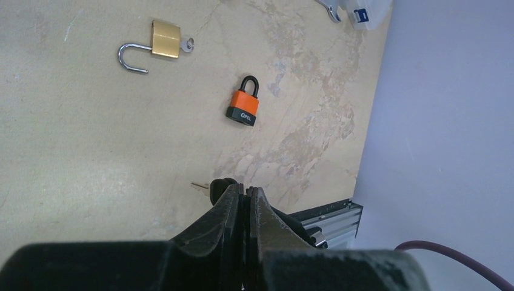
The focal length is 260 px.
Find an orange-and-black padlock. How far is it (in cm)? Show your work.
Pixel: (244, 104)
Opposite edges: (232, 94), (258, 103)
Apparent span = sqrt((258 - 232)**2 + (103 - 94)**2) = 28 px
Physical span ~ 4.2 cm
Distance = focal length * physical span / apparent span = 260 * 4.2 / 28 = 39.0 cm
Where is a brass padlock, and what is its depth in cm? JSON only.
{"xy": [165, 39], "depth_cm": 29.8}
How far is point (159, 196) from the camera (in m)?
0.352
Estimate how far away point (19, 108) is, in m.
0.242
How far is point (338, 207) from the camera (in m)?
0.686
